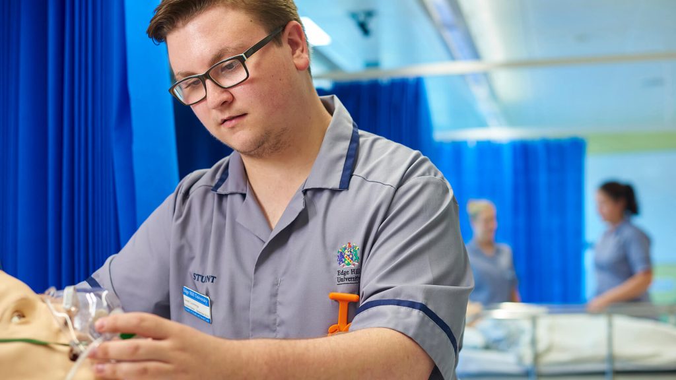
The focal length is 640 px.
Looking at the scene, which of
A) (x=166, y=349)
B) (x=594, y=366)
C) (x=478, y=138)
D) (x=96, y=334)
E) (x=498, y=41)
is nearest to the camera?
(x=166, y=349)

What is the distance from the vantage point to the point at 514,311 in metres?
3.33

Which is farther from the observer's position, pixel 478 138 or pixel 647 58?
pixel 478 138

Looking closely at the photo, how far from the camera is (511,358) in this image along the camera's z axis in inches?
137

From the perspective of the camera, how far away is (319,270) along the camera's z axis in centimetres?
116

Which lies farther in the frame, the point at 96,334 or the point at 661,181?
the point at 661,181

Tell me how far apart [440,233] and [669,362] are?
2857mm

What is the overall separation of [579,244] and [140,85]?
662 centimetres

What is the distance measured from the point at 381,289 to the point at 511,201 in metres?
6.65

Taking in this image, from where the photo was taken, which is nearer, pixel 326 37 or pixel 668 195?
pixel 326 37

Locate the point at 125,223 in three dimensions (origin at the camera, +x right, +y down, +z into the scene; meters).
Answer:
(-0.52, 0.08, 1.58)

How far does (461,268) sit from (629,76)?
17.9ft

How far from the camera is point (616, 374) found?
133 inches

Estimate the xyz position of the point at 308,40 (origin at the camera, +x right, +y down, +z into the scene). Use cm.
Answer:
(-6, -32, 138)

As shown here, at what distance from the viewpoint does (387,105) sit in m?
3.81

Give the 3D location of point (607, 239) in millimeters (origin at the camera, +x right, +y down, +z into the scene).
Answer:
(1803, 329, 4281)

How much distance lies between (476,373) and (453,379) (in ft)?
8.05

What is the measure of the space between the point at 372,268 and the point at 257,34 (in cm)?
47

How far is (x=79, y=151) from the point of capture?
155cm

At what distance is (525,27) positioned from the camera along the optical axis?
4.62 m

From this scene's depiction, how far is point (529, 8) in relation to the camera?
412 centimetres

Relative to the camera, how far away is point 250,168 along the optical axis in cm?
133

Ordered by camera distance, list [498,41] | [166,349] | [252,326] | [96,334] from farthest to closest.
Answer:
[498,41] > [252,326] > [96,334] > [166,349]
